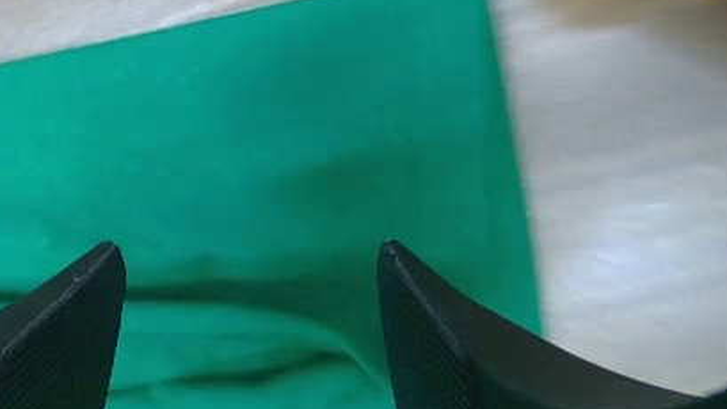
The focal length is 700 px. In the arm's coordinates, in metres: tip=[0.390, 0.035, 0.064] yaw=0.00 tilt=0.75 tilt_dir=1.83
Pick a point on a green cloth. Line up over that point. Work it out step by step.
Green cloth: at (247, 152)
Where the gripper would land: (295, 208)
Error right in the picture: about -0.013 m
Error up in the picture: about 0.016 m
Picture right, in the arm's axes = (cos(yaw), sin(yaw)) = (cos(0.00), sin(0.00)) = (1.000, 0.000)
Picture up, in the arm's axes = (-sin(yaw), cos(yaw)) = (0.000, 1.000)
Move = error right * picture right + error up * picture up = -0.013 * (1.000, 0.000) + 0.016 * (0.000, 1.000) = (-0.013, 0.016) m
Target = tip + move = (0.390, 0.035) + (-0.013, 0.016) = (0.377, 0.051) m
Distance to move = sqrt((-0.013)^2 + 0.016^2) = 0.021 m
Lined up before moving (within 0.02 m)? 0.021 >= 0.02, so no
